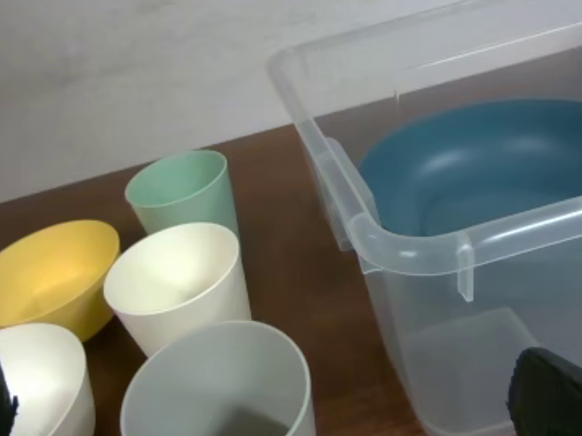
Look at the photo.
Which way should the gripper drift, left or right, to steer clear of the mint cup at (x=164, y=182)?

right

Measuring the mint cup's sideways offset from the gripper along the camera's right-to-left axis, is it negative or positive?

positive

